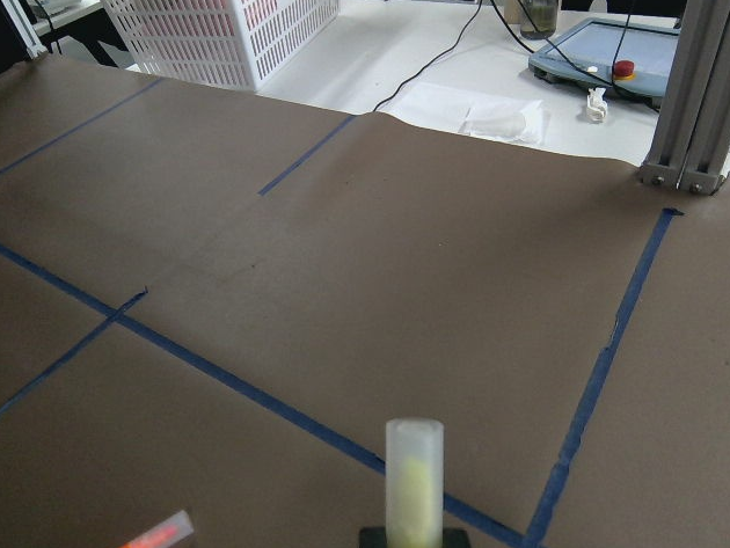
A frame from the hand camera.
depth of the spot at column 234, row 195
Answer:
Approximately 62.4 centimetres.
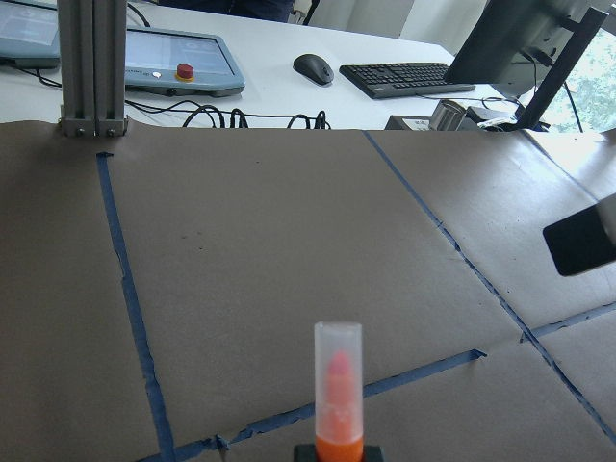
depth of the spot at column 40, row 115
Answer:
Approximately 68.1 centimetres.
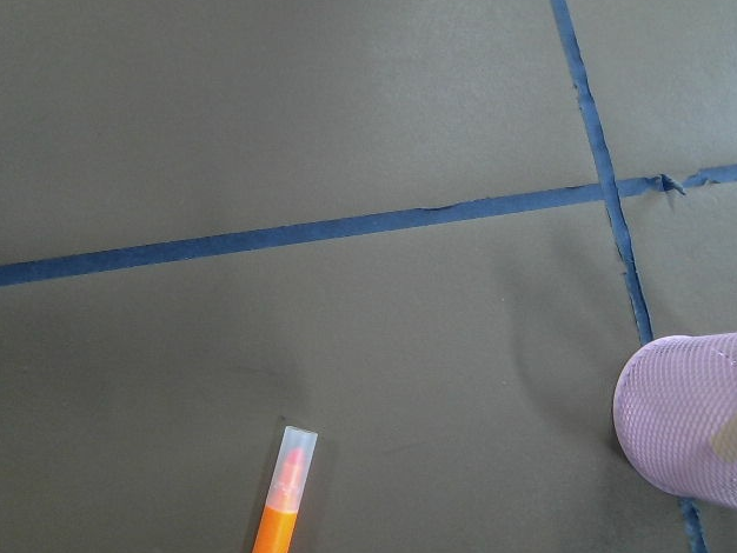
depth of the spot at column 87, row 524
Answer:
Approximately 24.5 centimetres.
